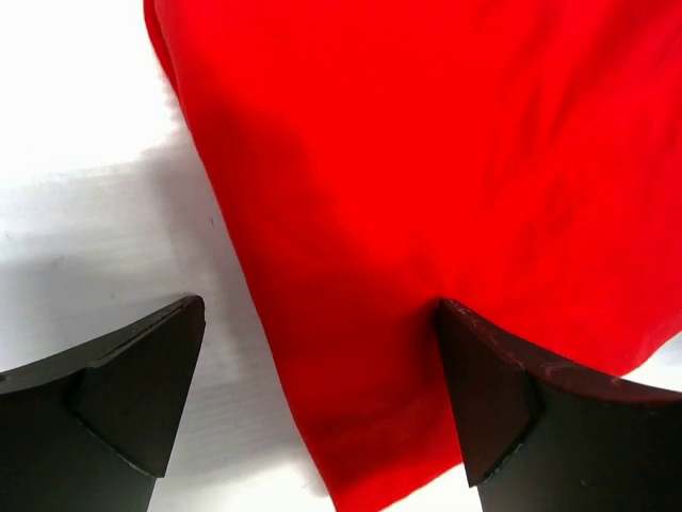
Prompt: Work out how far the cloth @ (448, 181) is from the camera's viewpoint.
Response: 5.8 inches

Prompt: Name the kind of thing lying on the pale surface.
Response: A red cloth

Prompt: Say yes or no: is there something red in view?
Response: Yes, there is something red in view.

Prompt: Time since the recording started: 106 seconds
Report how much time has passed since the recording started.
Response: 106 seconds

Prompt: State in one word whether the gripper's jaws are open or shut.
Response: Open

